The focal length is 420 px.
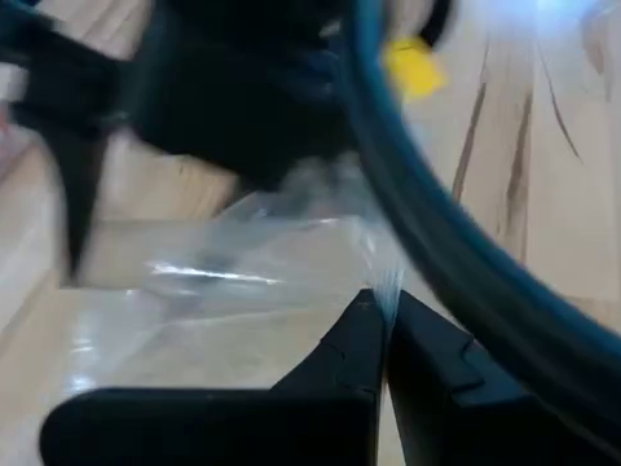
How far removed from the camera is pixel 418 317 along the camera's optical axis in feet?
0.273

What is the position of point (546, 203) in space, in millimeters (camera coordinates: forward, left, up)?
(235, -137, 17)

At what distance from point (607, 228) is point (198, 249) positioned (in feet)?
0.809

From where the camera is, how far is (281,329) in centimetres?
24.0

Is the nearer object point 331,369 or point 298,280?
point 331,369

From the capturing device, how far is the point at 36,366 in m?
0.267

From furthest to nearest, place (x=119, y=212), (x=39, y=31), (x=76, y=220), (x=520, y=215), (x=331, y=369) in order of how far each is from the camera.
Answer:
(x=119, y=212)
(x=520, y=215)
(x=76, y=220)
(x=39, y=31)
(x=331, y=369)

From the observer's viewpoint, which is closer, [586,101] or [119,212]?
[586,101]

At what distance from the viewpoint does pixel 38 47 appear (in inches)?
5.50

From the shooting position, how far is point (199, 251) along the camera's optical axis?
28.5 cm

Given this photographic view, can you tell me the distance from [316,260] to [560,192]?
0.150 m

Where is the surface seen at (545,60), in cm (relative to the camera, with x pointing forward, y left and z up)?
(29.5, -17.1, 12.6)

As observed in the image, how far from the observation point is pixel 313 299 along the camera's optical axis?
0.245 meters

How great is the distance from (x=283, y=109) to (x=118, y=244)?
242mm

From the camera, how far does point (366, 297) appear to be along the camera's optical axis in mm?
97

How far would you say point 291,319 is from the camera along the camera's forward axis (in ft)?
0.794

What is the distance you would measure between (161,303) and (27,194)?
19.2 cm

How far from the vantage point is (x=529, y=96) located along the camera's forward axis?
281 mm

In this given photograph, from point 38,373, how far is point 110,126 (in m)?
0.193

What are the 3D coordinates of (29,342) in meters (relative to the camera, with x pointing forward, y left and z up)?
(0.280, 0.183, -0.071)

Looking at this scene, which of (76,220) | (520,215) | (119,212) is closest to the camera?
(76,220)

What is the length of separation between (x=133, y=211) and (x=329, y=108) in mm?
254

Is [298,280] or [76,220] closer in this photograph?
[76,220]
